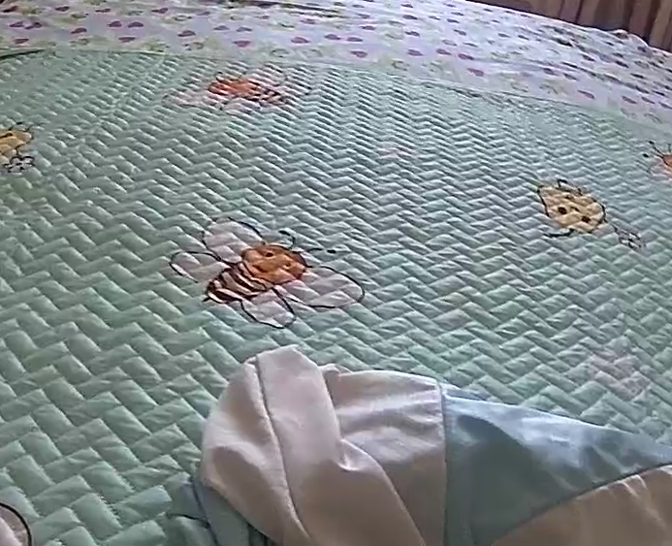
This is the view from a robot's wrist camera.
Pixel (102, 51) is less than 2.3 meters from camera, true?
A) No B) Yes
B
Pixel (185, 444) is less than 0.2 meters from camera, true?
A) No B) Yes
A
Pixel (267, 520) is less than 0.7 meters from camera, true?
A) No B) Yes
B
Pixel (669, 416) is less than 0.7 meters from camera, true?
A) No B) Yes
B
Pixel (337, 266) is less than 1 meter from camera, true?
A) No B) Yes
B
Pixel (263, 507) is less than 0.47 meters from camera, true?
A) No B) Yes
B
